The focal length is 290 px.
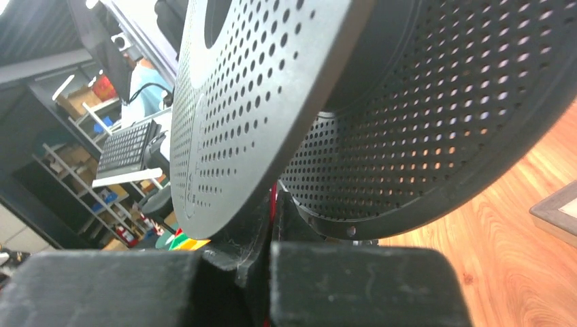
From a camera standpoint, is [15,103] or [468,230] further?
[15,103]

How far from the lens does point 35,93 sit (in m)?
3.434

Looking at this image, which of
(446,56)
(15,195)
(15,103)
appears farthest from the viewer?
(15,103)

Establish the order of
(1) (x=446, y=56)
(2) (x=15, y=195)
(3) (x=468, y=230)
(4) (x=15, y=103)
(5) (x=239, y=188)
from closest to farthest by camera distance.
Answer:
(5) (x=239, y=188) < (1) (x=446, y=56) < (3) (x=468, y=230) < (2) (x=15, y=195) < (4) (x=15, y=103)

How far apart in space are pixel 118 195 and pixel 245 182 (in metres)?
4.441

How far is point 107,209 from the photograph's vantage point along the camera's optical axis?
3.679 metres

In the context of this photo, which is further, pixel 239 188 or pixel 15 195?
pixel 15 195

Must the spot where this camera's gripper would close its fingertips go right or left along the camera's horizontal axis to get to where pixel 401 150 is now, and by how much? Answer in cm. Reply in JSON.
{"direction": "right", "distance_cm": 4.7}

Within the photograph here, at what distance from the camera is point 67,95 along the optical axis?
3679mm

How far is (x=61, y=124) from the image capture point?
355.9 cm

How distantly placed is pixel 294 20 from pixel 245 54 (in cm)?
2.4

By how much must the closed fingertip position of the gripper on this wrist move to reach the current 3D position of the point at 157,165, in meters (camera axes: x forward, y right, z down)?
(0.530, -0.293, -0.010)

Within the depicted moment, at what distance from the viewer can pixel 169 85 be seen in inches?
30.93

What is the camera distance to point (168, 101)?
0.766 m

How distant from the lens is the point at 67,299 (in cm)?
3.0

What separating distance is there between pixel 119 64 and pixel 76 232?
3.585 m

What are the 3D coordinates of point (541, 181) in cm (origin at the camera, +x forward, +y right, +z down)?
(40.7, 36.2, 2.8)

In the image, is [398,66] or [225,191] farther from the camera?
[398,66]

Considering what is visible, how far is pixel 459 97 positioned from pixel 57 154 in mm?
4456

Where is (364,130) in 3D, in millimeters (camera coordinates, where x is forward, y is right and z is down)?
(123, 33, -13)

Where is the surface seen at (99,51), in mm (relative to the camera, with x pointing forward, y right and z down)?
(687, -443, -262)

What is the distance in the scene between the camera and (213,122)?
95mm

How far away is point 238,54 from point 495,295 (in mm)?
394

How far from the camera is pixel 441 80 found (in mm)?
96

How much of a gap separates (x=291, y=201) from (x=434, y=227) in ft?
1.355

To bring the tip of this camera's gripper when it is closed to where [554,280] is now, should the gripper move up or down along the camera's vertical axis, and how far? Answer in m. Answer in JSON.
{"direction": "down", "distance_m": 0.107}

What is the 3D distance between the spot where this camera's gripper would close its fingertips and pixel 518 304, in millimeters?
326
